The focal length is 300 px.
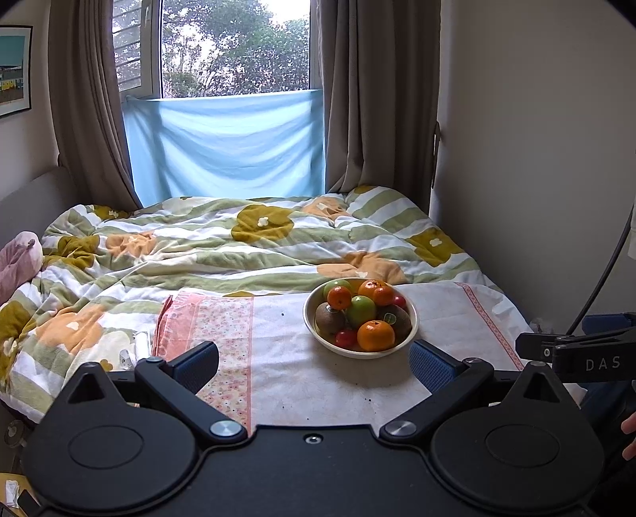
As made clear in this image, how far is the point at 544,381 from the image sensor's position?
2.80 inches

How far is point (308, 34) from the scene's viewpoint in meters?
1.260

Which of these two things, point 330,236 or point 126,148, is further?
point 126,148

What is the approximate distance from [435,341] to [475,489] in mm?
493

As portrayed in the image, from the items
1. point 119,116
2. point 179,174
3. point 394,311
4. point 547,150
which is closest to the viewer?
point 394,311

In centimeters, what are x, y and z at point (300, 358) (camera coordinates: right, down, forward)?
(-2.0, 13.2, 46.3)

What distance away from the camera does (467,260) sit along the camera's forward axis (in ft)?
3.109

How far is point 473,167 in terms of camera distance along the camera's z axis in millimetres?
1189

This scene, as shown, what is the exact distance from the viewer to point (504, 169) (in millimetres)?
983

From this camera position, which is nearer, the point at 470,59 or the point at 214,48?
the point at 470,59

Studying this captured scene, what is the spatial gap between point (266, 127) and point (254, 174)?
28.8 cm

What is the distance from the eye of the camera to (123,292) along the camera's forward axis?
0.897 meters

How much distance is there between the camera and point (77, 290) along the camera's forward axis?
826mm

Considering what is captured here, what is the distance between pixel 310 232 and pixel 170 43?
55.82 inches

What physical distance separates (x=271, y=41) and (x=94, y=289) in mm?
1524

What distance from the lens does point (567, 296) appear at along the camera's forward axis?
721 mm

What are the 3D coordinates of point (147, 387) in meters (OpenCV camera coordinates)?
(-0.052, 0.035, 0.078)

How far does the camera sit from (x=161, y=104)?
4.301ft

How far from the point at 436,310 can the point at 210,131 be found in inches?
59.72

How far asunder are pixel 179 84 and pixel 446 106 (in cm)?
149.1

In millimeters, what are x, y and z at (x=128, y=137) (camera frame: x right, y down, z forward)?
(-1088, -817, 1359)

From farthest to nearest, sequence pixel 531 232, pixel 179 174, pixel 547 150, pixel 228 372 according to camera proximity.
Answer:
pixel 179 174 > pixel 531 232 > pixel 547 150 > pixel 228 372

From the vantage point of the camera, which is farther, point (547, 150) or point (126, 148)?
point (126, 148)
